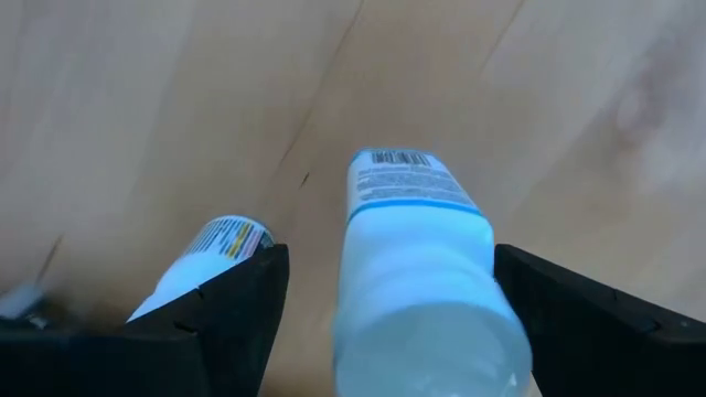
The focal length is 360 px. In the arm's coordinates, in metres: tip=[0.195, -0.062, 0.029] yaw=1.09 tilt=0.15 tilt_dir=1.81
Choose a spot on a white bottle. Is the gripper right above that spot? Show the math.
White bottle: at (430, 340)
Spot straight below the gripper: (388, 264)
Offset right in the image ≈ -0.001 m
Offset up in the image ≈ 0.007 m (measured in the arm's xy plane; from this camera angle, the point appears below the landing spot)
Image right, in the arm's axes = (cos(yaw), sin(yaw)) = (cos(1.09), sin(1.09)) = (0.462, 0.887)
Image up, in the arm's axes = (-sin(yaw), cos(yaw)) = (-0.887, 0.462)
Move = offset right × image right + offset up × image up = -0.001 × (0.462, 0.887) + 0.007 × (-0.887, 0.462) = (-0.007, 0.002) m
Goal = tip + move = (0.195, -0.062) + (-0.007, 0.002) = (0.188, -0.060) m
Distance to move = √((-0.007)² + 0.002²) = 0.007 m
Lined up (within 0.02 m)? 0.007 < 0.02, so yes
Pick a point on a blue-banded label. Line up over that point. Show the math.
Blue-banded label: at (398, 176)
Spot straight below the gripper: (388, 264)
Offset right in the image ≈ 0.001 m
Offset up in the image ≈ 0.028 m
Image right, in the arm's axes = (cos(yaw), sin(yaw)) = (cos(1.09), sin(1.09)) = (0.462, 0.887)
Image up, in the arm's axes = (-sin(yaw), cos(yaw)) = (-0.887, 0.462)
Move = offset right × image right + offset up × image up = 0.001 × (0.462, 0.887) + 0.028 × (-0.887, 0.462) = (-0.024, 0.014) m
Goal = tip + move = (0.195, -0.062) + (-0.024, 0.014) = (0.171, -0.048) m
Distance to move = √((-0.024)² + 0.014²) = 0.028 m
Already lined up (within 0.02 m)? 0.028 ≥ 0.02, so no
